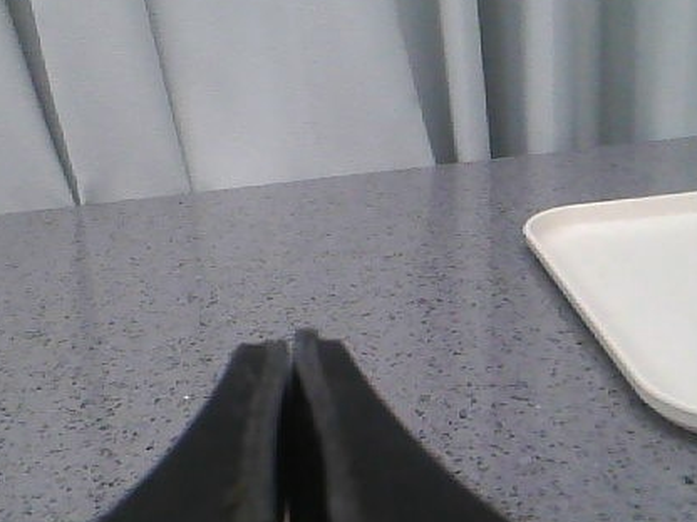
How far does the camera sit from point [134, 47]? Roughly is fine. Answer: 58 cm.
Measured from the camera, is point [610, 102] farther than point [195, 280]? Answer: Yes.
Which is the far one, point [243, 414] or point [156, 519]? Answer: Point [243, 414].
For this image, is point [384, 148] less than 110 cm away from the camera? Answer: Yes.
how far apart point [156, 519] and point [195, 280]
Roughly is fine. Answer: 39 cm.
